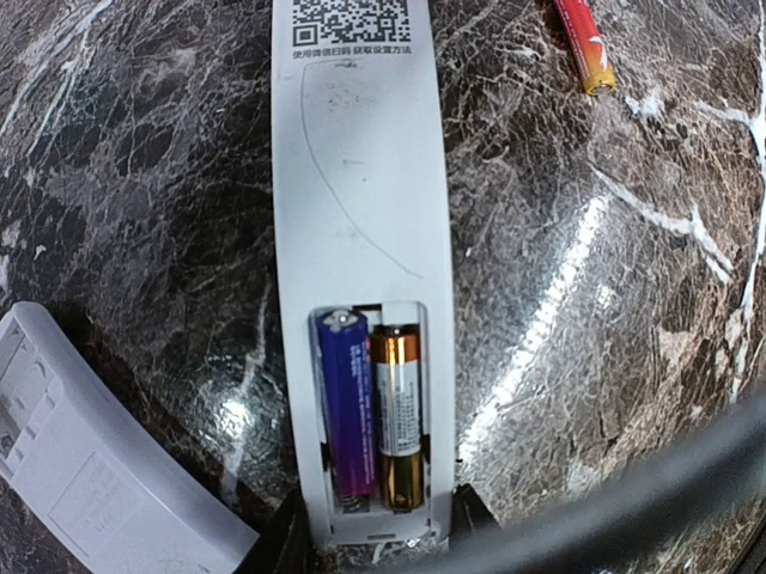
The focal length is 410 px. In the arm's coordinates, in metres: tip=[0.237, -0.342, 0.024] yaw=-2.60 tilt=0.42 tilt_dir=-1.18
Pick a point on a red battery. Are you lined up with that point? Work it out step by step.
Red battery: pixel (589, 48)
Going straight down, the gripper lands at: (379, 484)
Gap right in the image ≈ 0.062 m
Gap up in the image ≈ 0.123 m
Image right, in the arm's axes = (cos(yaw), sin(yaw)) = (cos(-2.60), sin(-2.60)) = (-0.857, -0.516)
Image up, in the arm's axes = (-sin(yaw), cos(yaw)) = (0.516, -0.857)
Move = gap right × image right + gap up × image up = 0.062 × (-0.857, -0.516) + 0.123 × (0.516, -0.857) = (0.010, -0.137) m
New position = tip + move = (0.237, -0.342) + (0.010, -0.137) = (0.247, -0.479) m
Length of the move = √(0.010² + (-0.137)²) = 0.137 m
Lined up (within 0.02 m)? 0.137 ≥ 0.02, so no
